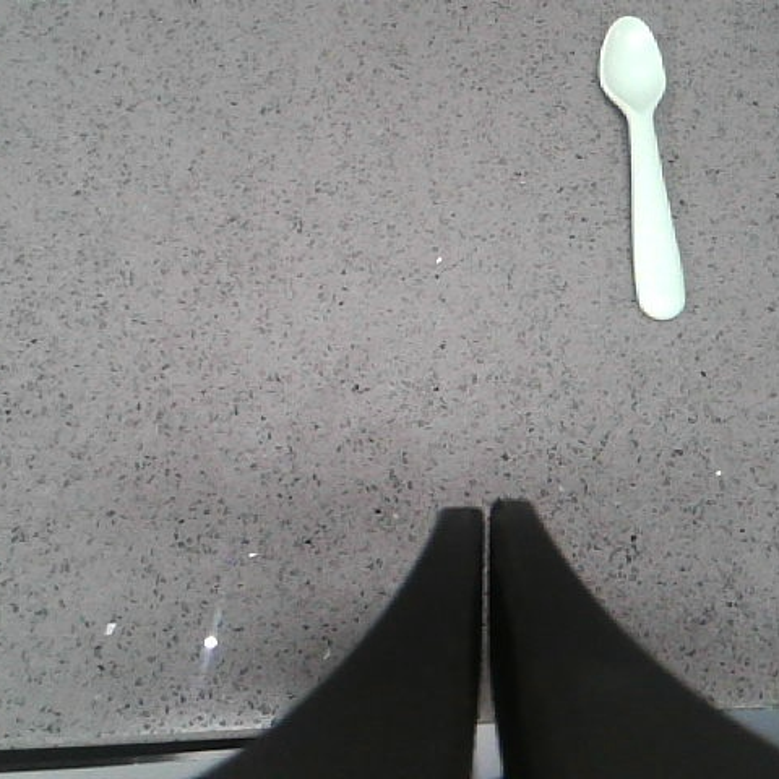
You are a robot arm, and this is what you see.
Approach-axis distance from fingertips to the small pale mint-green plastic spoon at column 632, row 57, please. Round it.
Estimated 32 cm.

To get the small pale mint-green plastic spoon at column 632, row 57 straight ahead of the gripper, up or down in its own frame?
Move the gripper up.

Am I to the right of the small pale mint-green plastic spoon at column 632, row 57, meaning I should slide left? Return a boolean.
false

